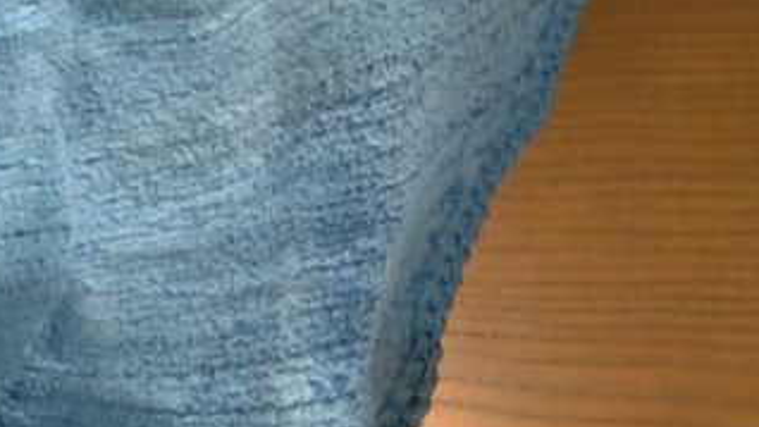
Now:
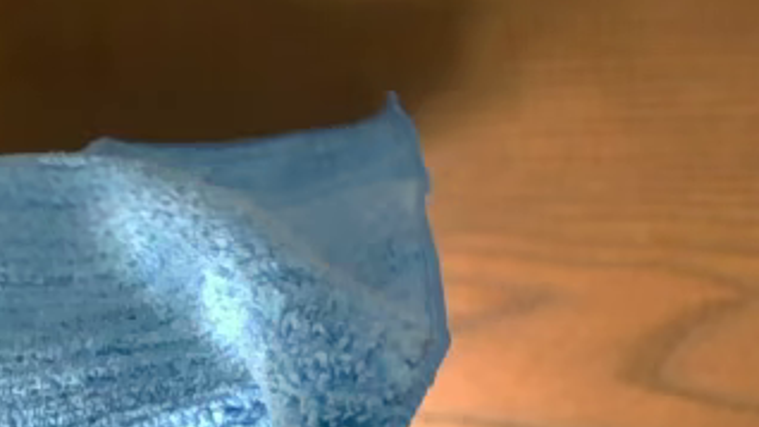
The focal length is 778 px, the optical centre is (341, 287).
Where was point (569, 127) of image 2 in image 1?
[550, 241]
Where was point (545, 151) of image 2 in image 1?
[515, 273]
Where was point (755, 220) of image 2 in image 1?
out of view
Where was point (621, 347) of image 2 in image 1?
out of view
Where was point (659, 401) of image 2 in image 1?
out of view
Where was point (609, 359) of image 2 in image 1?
out of view
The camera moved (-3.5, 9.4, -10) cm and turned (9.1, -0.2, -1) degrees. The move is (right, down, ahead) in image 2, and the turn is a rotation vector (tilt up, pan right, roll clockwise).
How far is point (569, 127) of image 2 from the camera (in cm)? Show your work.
Same point in image 1: (550, 241)
Lens distortion: small
Without the rotation = (550, 241) rotated by (-9.1, 0.2, 1) degrees = (553, 369)
Parallax in y = 369 - 127 = 242 px
Pixels from centre = 369 - 287 = 82 px
Depth = (focal length · move down - pixels from centre · move ahead) / parallax = (778 · 9.4 - 82 · (-10)) / 242 = (7313.2 - (-820)) / 242 = 8133.2 / 242 = 33.6 cm
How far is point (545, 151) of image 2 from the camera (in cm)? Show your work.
Same point in image 1: (515, 273)
Lens distortion: small
Without the rotation = (515, 273) rotated by (-9.1, 0.2, 1) degrees = (519, 400)
Parallax in y = 400 - 151 = 249 px
Pixels from centre = 400 - 287 = 113 px
Depth = (focal length · move down - pixels from centre · move ahead) / parallax = (778 · 9.4 - 113 · (-10)) / 249 = (7313.2 - (-1130)) / 249 = 8443.2 / 249 = 33.9 cm
